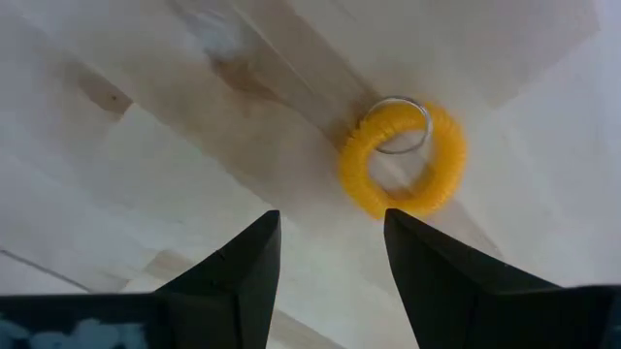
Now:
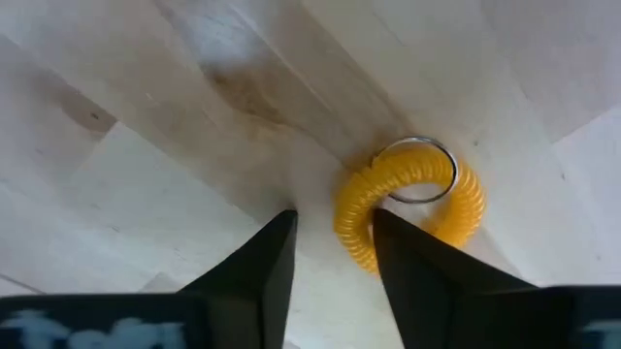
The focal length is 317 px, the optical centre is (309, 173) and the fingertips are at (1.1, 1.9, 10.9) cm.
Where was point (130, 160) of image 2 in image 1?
[143, 138]
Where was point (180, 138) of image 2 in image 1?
[187, 117]
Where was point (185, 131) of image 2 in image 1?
[191, 110]
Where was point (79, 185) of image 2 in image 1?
[96, 165]
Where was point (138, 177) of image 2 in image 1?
[149, 155]
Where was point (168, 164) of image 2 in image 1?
[176, 141]
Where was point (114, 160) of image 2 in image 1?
[128, 139]
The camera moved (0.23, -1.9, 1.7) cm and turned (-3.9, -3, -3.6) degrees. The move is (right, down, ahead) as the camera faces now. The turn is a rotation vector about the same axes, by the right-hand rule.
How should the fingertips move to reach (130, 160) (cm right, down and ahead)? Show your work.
Match in image 1: (143, 138)
Lens distortion: small
Corrected for the turn = (143, 138) rotated by (3.9, 3, 3.6) degrees = (165, 107)
Disparity in y = 107 - 160 = -53 px
Pixels from centre = 107 - 173 = -66 px
Depth = (focal length · move down - pixels from centre · move ahead) / disparity = (317 · (-1.9) - (-66) · 1.7) / (-53) = (-602.3 - (-112.2)) / (-53) = -490.1 / (-53) = 9.2 cm
Right of the camera = (x - centre x) · depth / focal length = (130 - 309) · 9.2 / 317 = -5.2 cm
Down from the camera = (y - centre y) · depth / focal length = (160 - 173) · 9.2 / 317 = -0.4 cm
From the fingertips = (right, down, depth) - fingertips = (-5.2, -0.4, 9.2) - (1.1, 1.9, 10.9) = (-6.3, -2.3, -1.7) cm
Is that point where the fingertips would close? no
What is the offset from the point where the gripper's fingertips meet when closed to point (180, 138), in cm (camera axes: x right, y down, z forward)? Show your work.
Match in image 1: (187, 117)
Lens distortion: small
Corrected for the turn = (187, 117) rotated by (3.9, 3, 3.6) degrees = (208, 89)
Disparity in y = 89 - 138 = -49 px
Pixels from centre = 89 - 173 = -84 px
Depth = (focal length · move down - pixels from centre · move ahead) / disparity = (317 · (-1.9) - (-84) · 1.7) / (-49) = (-602.3 - (-142.8)) / (-49) = -459.5 / (-49) = 9.4 cm
Right of the camera = (x - centre x) · depth / focal length = (180 - 309) · 9.4 / 317 = -3.8 cm
Down from the camera = (y - centre y) · depth / focal length = (138 - 173) · 9.4 / 317 = -1.0 cm
From the fingertips = (right, down, depth) - fingertips = (-3.8, -1.0, 9.4) - (1.1, 1.9, 10.9) = (-4.9, -2.9, -1.5) cm
Is that point where the fingertips would close? no
